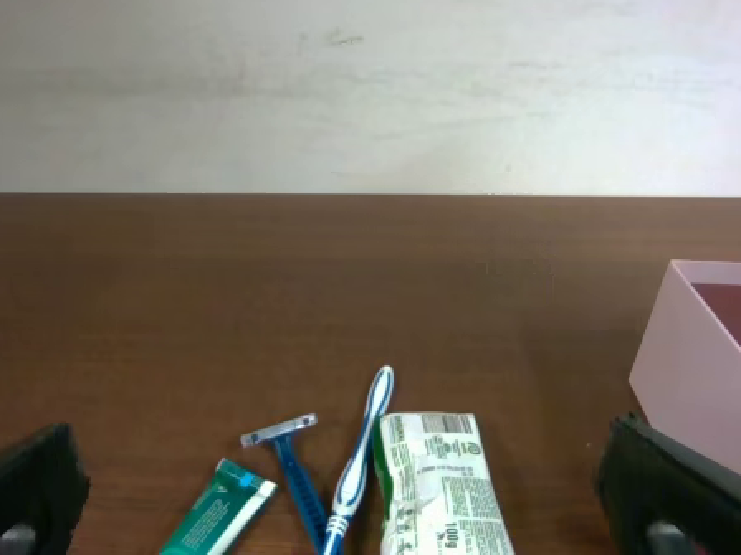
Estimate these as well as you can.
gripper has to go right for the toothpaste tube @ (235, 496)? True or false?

False

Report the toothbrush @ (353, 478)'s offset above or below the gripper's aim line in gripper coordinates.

Down: 15.3 cm

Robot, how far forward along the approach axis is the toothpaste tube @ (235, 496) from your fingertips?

12.1 cm

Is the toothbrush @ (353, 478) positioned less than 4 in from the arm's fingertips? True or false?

False

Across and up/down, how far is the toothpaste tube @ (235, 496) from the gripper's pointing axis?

Left: 5.6 cm, then down: 15.7 cm

